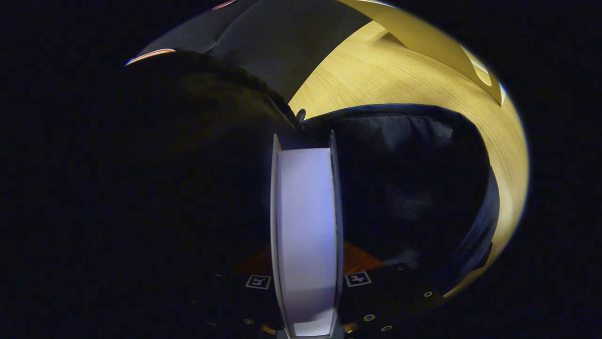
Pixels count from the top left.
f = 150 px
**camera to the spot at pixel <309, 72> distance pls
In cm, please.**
38.8

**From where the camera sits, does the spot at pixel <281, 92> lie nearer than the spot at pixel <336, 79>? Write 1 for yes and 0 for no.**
0

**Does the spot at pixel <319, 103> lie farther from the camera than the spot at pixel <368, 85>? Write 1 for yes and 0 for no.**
1

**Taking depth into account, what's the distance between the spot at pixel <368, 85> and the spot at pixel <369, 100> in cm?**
4.2

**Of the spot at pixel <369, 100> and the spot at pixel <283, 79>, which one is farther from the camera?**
spot at pixel <283, 79>

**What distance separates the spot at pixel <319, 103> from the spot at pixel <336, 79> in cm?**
9.1

